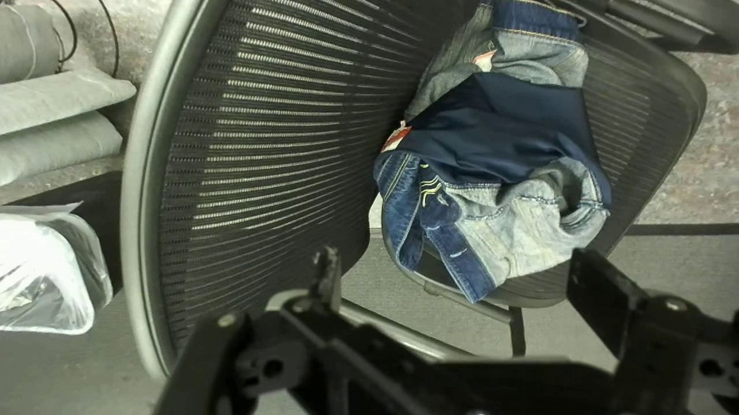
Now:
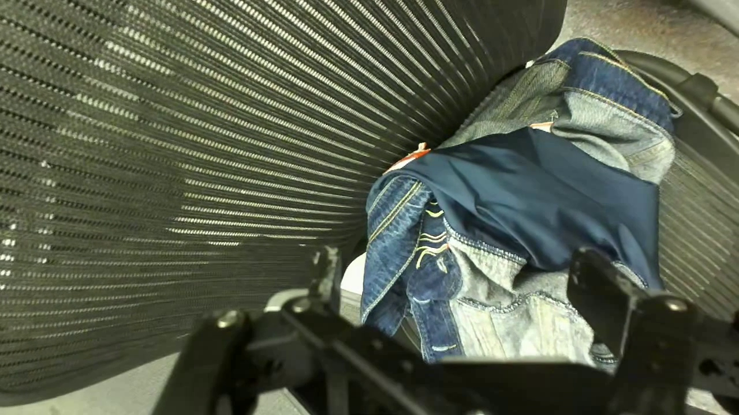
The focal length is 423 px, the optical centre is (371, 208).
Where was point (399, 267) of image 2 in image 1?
[412, 212]
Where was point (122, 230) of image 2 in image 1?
[239, 262]
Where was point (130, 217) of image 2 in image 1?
[241, 252]
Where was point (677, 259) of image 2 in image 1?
[609, 129]
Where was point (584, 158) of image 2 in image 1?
[521, 85]
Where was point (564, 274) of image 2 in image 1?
[529, 181]
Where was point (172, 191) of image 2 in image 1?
[259, 226]
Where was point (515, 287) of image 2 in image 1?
[498, 203]
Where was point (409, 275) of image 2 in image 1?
[420, 213]
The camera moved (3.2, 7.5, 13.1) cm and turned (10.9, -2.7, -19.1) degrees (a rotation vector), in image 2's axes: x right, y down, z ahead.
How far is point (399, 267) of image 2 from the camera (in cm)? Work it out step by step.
Same point in image 1: (412, 212)
Lens distortion: small
Without the rotation = (412, 212) rotated by (-10.9, 2.7, 19.1) degrees = (416, 309)
Disparity in y = 309 - 267 = 42 px
Pixels from centre = 309 - 208 = 101 px
Depth = (focal length * move down - pixels from centre * move ahead) / disparity = (423 * 7.5 - 101 * 13.1) / 42 = (3172.5 - 1323.1) / 42 = 1849.4 / 42 = 44.0 cm
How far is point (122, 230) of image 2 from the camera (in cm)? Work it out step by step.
Same point in image 1: (239, 262)
Lens distortion: small
Without the rotation = (239, 262) rotated by (-10.9, 2.7, 19.1) degrees = (232, 299)
Disparity in x = 232 - 122 = 110 px
Pixels from centre = 232 - 371 = -139 px
Depth = (focal length * move right - pixels from centre * move ahead) / disparity = (423 * 3.2 - (-139) * 13.1) / 110 = (1353.6 - (-1820.9)) / 110 = 3174.5 / 110 = 28.9 cm
